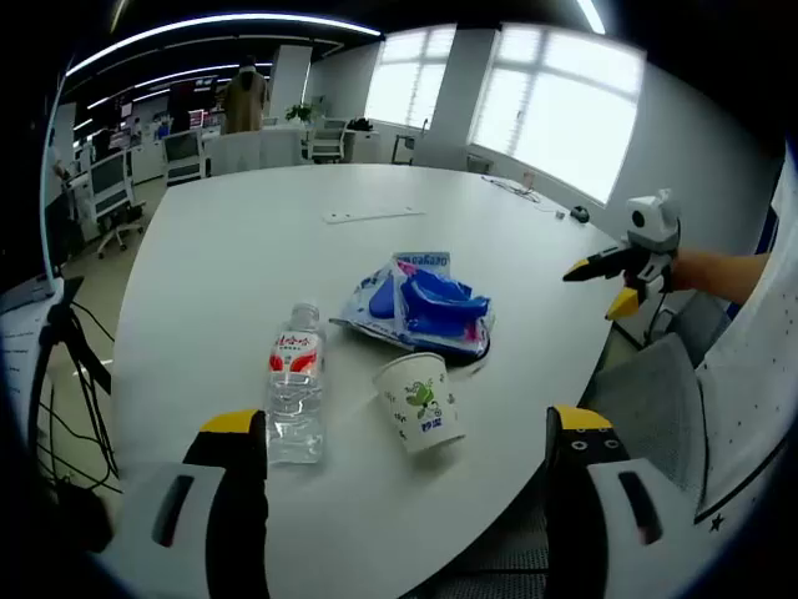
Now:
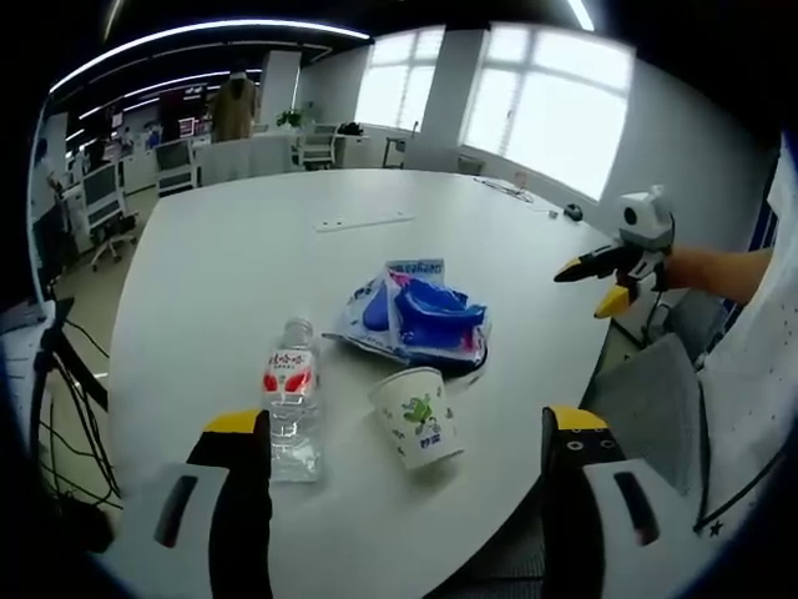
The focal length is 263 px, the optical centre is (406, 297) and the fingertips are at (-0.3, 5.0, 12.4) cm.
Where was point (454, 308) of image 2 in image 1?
[458, 299]
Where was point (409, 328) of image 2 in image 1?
[414, 316]
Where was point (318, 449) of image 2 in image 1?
[320, 431]
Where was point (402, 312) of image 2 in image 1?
[407, 300]
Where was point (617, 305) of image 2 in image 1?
[627, 307]
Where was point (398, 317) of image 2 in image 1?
[403, 305]
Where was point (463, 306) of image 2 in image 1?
[467, 297]
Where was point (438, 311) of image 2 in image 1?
[443, 300]
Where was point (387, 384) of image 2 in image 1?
[390, 369]
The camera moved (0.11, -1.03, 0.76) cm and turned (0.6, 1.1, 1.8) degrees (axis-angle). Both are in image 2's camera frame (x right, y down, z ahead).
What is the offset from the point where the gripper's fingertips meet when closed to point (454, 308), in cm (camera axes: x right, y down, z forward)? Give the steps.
Same point in image 1: (458, 299)
Lens distortion: small
With the camera's turn undone = (458, 299) rotated by (-0.6, -1.1, -1.8) degrees = (453, 300)
Disparity in y = 300 − 308 = -8 px, too small to triangulate
Depth ≈ 33.7 cm
Right of the camera ≈ 6.3 cm
Down from the camera ≈ 1.5 cm
From the fingertips = (right, down, depth) − fingertips = (6.3, 1.5, 33.7) − (-0.3, 5.0, 12.4) = (6.6, -3.5, 21.3) cm
Between the fingers? no
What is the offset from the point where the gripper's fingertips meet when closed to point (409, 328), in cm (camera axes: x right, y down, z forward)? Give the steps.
Same point in image 1: (414, 316)
Lens distortion: small
With the camera's turn undone = (414, 316) rotated by (-0.6, -1.1, -1.8) degrees = (410, 319)
Disparity in y = 319 − 328 = -9 px, too small to triangulate
Depth ≈ 27.4 cm
Right of the camera = (x − centre x) × depth / focal length = (409 − 406) × 27.4 / 263 = 0.3 cm
Down from the camera = (y − centre y) × depth / focal length = (328 − 297) × 27.4 / 263 = 3.2 cm
From the fingertips = (right, down, depth) − fingertips = (0.3, 3.2, 27.4) − (-0.3, 5.0, 12.4) = (0.6, -1.8, 15.0) cm
Between the fingers? no
